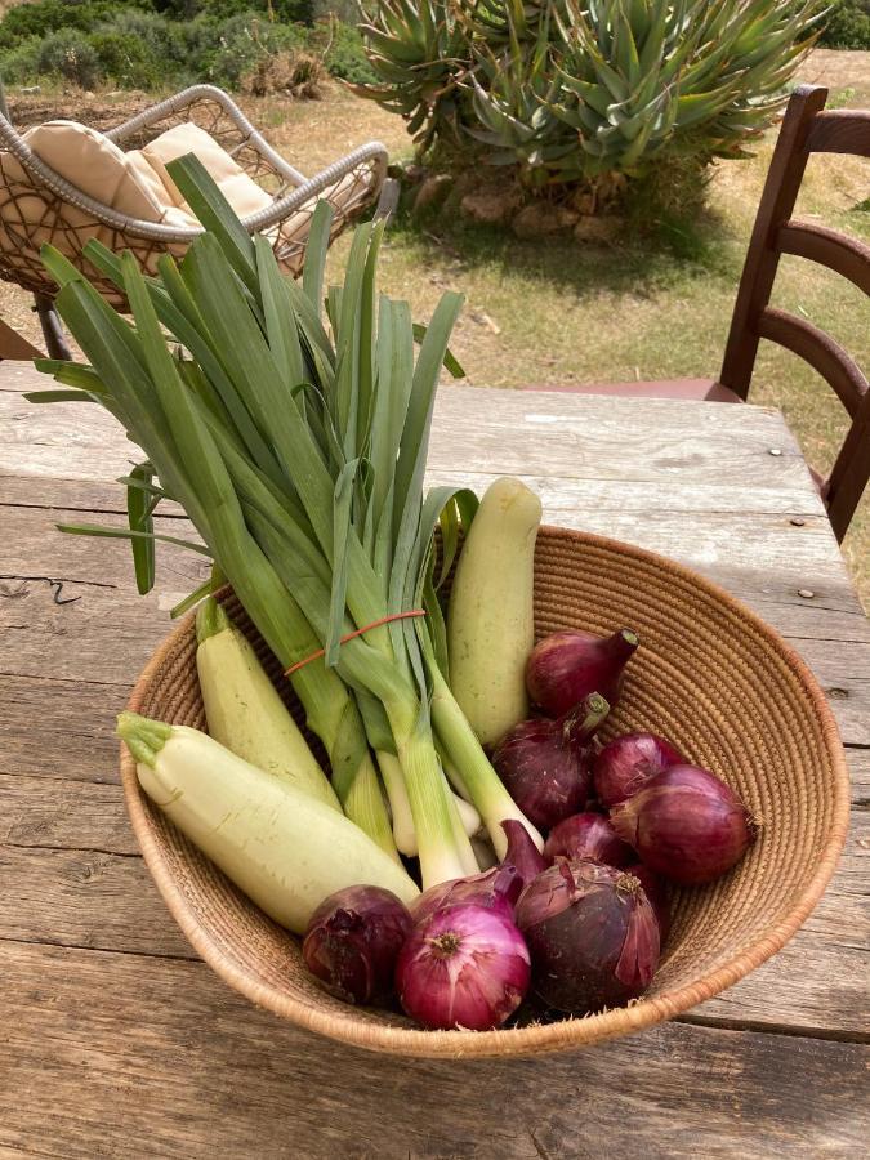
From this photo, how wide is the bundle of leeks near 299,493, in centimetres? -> 23.9 cm
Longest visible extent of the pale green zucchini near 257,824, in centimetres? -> 18.8 cm
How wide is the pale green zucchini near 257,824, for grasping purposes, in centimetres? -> 6.1 cm
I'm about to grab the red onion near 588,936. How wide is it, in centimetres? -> 8.0 cm
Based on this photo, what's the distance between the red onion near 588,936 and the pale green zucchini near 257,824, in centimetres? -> 19.3 cm
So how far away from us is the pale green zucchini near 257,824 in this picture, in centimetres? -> 77.4 cm
